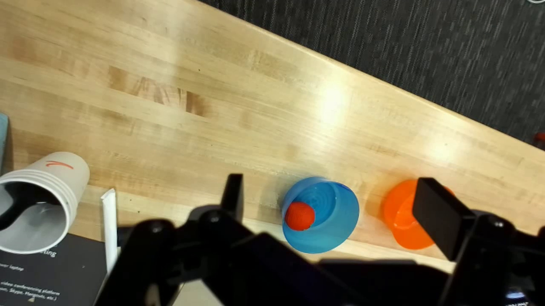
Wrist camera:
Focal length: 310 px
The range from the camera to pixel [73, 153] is 389 millimeters.
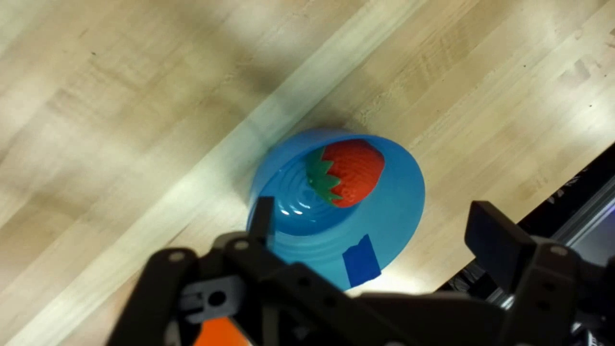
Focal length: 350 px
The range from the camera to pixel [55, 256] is 221 millimeters.
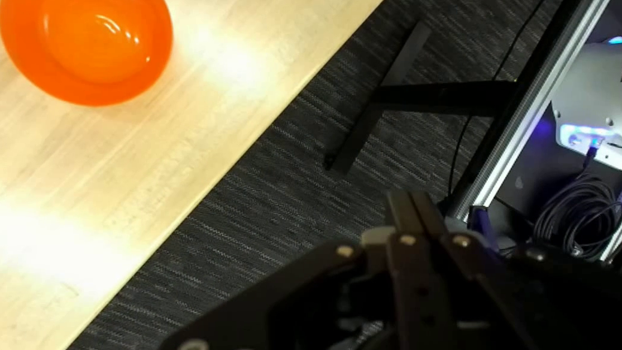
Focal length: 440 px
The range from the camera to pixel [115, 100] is 377 millimeters.
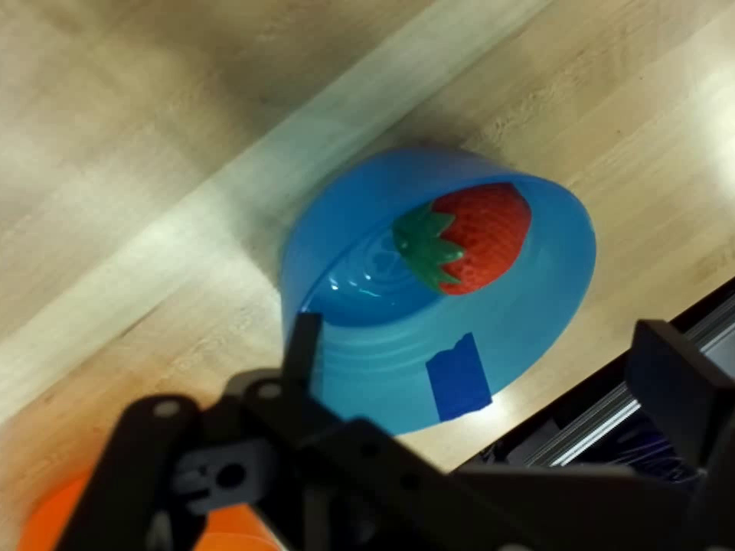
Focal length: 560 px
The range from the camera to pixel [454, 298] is 257 millimeters.
